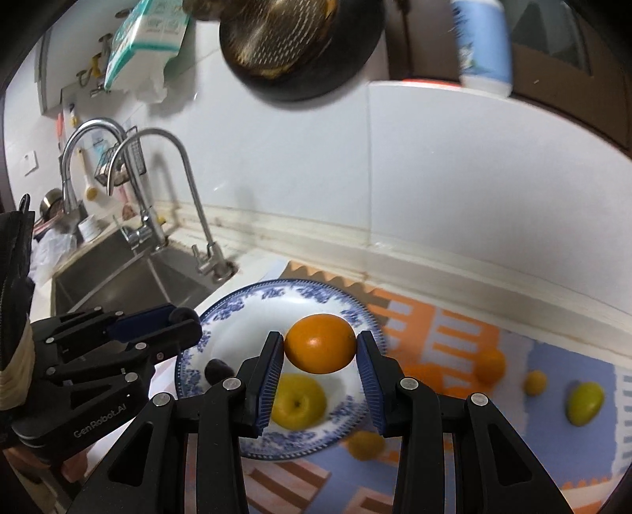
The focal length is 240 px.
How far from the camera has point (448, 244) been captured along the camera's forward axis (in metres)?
0.255

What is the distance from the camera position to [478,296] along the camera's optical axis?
0.249 m

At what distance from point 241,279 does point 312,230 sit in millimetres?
128

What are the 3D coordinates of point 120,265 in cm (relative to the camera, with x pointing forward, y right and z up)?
(46.7, -50.7, 1.7)

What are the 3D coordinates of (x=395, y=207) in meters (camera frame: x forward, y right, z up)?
(0.267, 0.087, 0.075)

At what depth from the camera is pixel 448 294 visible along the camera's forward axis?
0.272 metres

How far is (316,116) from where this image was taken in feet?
0.804

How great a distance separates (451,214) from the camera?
233 millimetres

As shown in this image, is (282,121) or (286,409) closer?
(286,409)

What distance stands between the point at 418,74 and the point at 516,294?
290 mm

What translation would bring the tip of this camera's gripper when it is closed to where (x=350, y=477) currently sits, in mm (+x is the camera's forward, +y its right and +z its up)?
(7, 22, -120)

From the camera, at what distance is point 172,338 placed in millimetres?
130

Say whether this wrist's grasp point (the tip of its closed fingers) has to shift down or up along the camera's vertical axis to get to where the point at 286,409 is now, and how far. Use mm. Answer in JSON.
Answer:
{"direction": "down", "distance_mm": 60}

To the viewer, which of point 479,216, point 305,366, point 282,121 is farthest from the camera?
point 282,121

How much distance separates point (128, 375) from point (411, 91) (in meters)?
0.304

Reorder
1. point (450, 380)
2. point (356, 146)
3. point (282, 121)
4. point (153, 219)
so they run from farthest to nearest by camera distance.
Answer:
1. point (153, 219)
2. point (282, 121)
3. point (356, 146)
4. point (450, 380)

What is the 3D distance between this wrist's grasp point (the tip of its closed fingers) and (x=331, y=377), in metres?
0.100

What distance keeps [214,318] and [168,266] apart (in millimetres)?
257

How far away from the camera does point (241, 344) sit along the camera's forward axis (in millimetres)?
247

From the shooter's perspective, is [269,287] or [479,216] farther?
[269,287]

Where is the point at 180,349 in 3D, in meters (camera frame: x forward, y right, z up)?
(0.133, -0.090, -0.050)

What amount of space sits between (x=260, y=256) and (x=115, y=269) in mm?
427

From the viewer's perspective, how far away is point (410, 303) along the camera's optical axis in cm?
27.3

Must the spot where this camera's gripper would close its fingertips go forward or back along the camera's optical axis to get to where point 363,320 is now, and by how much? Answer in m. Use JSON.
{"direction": "forward", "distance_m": 0.123}

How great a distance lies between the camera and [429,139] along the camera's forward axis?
200mm

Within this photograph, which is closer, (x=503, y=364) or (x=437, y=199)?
(x=503, y=364)

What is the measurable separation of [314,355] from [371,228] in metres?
0.228
